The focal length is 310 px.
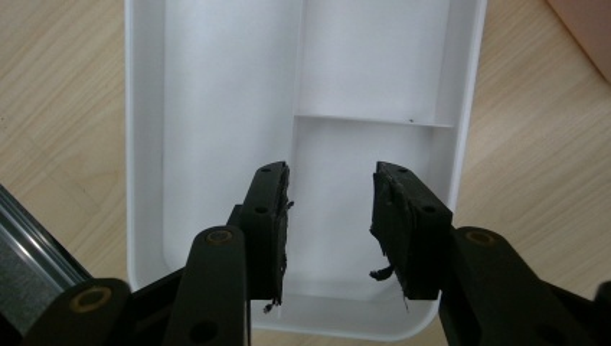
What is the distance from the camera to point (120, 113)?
17.5cm

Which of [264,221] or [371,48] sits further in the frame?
[371,48]

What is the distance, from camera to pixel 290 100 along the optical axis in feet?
0.55

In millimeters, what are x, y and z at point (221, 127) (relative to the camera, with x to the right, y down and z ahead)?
(-46, -25, 173)

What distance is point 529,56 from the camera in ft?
0.53

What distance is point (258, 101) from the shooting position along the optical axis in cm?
17.0

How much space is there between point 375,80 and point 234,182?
0.10 metres

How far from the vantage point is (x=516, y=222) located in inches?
6.85

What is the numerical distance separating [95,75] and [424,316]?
219 mm

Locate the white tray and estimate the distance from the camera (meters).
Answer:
(143, 144), 0.160 meters

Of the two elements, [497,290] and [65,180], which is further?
[65,180]

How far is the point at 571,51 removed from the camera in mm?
159

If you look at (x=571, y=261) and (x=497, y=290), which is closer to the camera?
(x=497, y=290)

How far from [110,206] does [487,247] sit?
19.3 cm

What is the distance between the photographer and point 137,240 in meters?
0.16

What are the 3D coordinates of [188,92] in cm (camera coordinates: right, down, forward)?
(-6.4, -4.3, 17.1)

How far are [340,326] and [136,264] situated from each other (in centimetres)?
11.2

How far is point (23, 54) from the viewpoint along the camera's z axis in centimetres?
17.3
